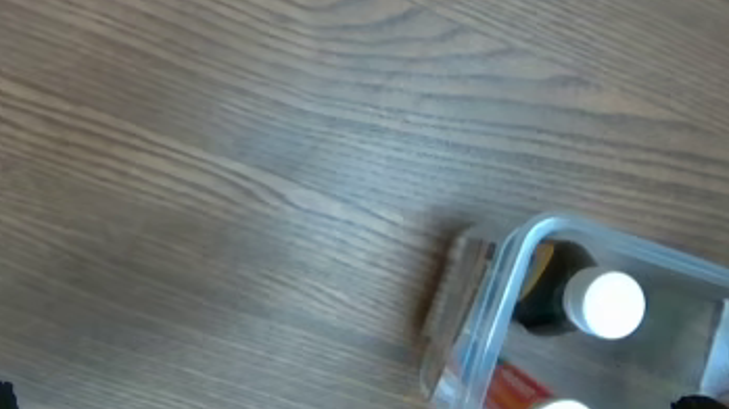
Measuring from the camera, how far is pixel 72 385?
1.204ft

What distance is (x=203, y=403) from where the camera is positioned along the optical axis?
0.38 metres

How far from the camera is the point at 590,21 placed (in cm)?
42.2

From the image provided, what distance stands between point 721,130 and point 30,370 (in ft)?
1.45

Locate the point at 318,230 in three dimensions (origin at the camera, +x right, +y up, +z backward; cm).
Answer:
(-2.7, -1.5, -39.2)

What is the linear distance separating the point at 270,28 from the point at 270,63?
0.80 inches

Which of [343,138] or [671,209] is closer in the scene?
[343,138]

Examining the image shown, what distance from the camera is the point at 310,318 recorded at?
39.3cm

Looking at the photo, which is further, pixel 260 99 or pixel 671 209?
pixel 671 209

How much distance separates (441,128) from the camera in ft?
1.33

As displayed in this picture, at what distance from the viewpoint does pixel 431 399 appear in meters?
0.40

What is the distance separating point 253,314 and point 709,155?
0.30 metres

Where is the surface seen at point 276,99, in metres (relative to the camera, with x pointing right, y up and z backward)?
(-0.050, 0.060, -0.383)

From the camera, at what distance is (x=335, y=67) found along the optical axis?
0.39m

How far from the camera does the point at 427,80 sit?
1.316 feet

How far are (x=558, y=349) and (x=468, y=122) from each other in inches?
5.95

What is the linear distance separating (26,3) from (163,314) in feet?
0.60

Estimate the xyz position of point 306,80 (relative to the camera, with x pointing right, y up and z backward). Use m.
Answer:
(-0.034, 0.071, -0.386)

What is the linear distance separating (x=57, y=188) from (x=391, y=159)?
18.7cm

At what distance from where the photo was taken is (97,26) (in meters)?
0.36

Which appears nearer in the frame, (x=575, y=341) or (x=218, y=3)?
(x=218, y=3)
